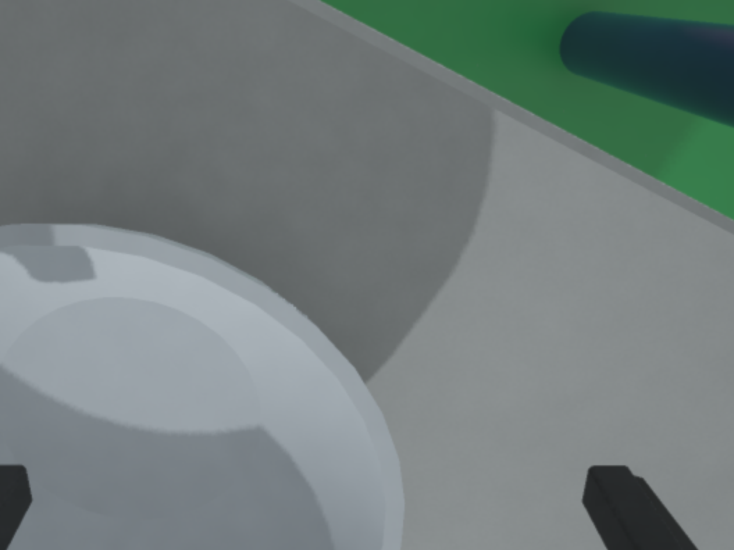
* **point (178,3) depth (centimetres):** 10.6
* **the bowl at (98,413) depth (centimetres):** 13.1
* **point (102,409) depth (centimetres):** 13.0
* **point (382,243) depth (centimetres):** 12.6
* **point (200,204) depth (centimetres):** 12.0
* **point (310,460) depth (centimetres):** 13.0
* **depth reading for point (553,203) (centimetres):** 12.6
